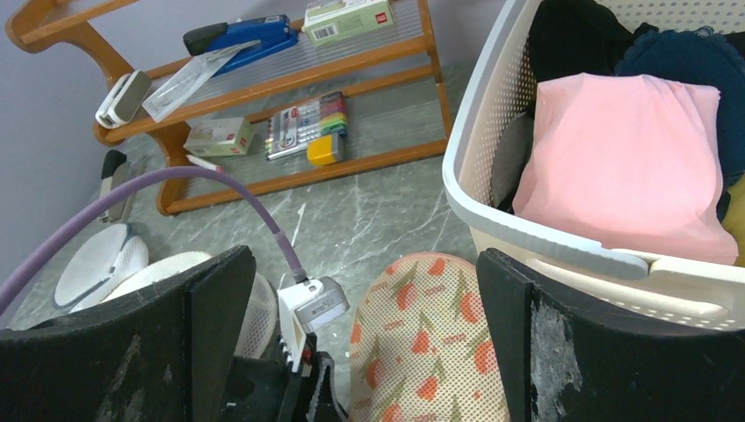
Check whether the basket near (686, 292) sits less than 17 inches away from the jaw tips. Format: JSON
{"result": true}

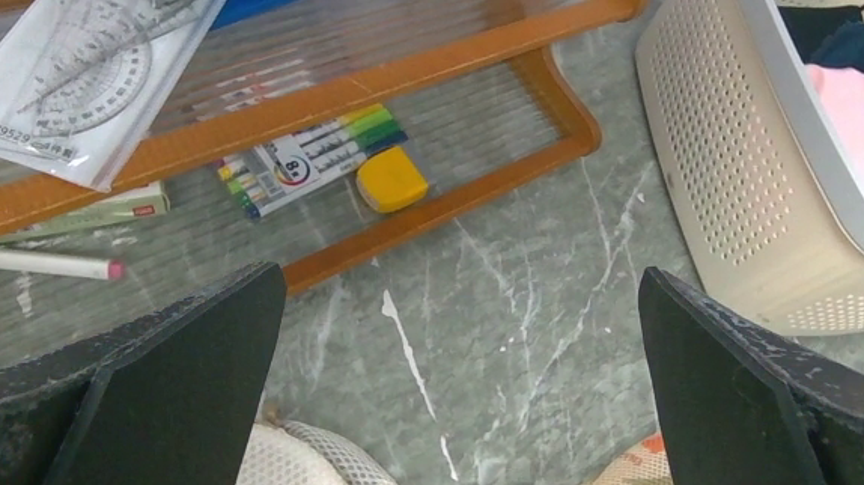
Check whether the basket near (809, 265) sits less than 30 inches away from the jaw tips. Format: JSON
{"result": true}

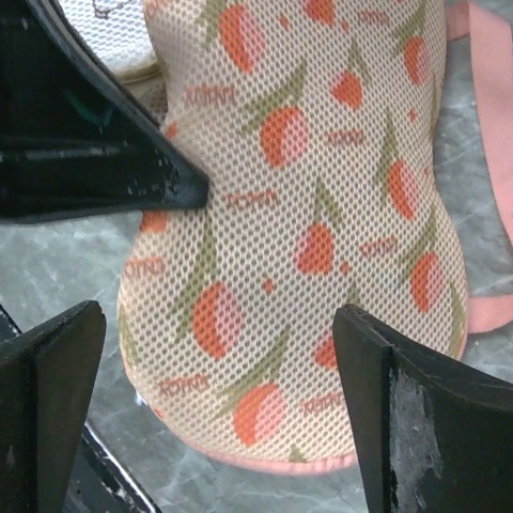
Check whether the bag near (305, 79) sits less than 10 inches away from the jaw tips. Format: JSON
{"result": true}

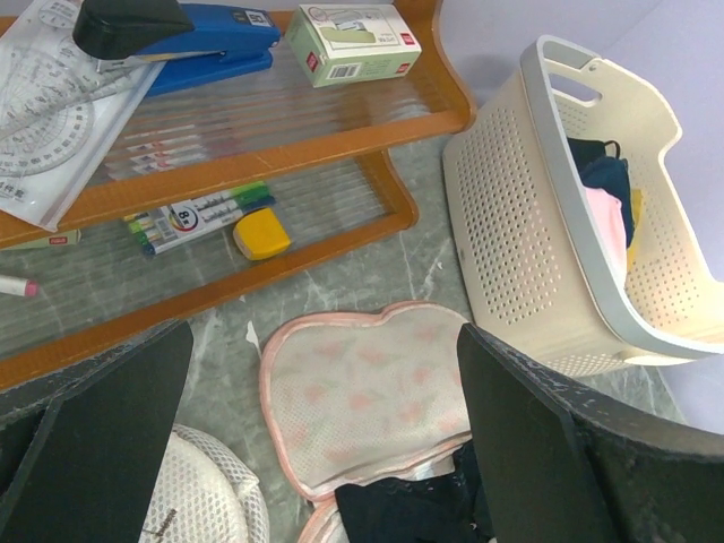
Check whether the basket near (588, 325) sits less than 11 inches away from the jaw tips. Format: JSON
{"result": false}

